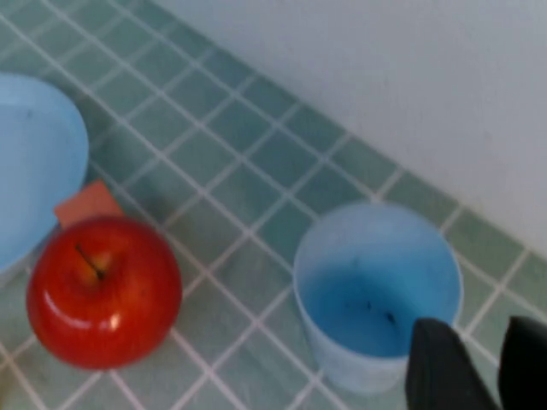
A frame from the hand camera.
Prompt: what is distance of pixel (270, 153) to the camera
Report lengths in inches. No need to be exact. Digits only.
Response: 15

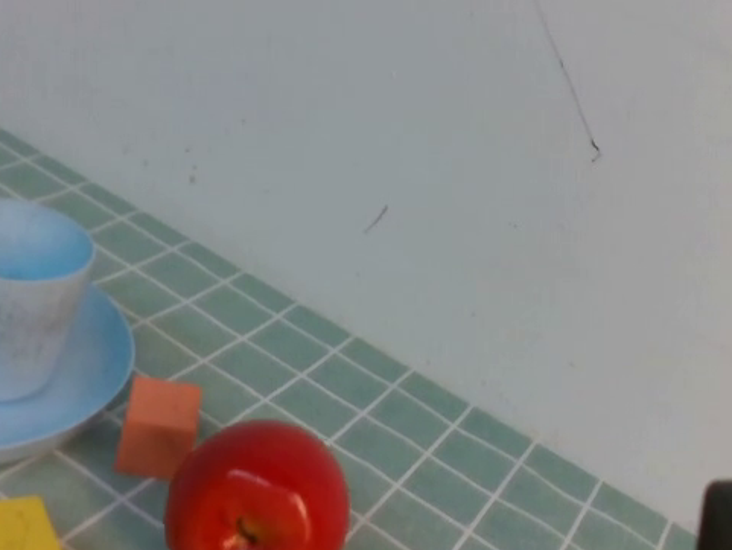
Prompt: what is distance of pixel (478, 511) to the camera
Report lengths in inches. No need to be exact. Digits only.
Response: 20

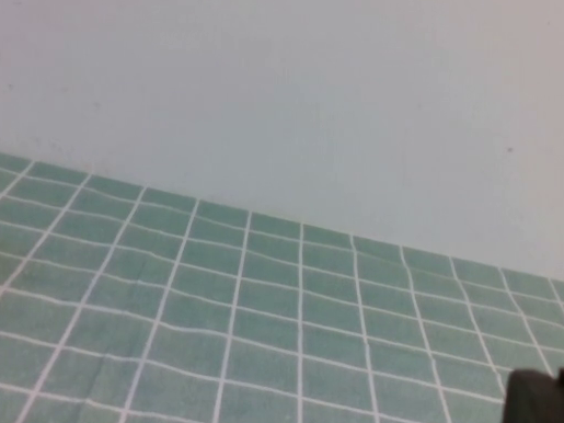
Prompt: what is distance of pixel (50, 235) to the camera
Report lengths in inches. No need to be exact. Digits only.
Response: 18

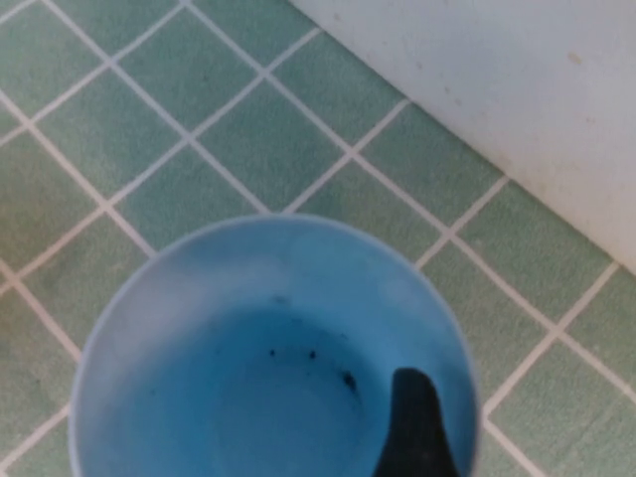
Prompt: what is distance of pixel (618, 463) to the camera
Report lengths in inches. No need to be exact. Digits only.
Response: 8

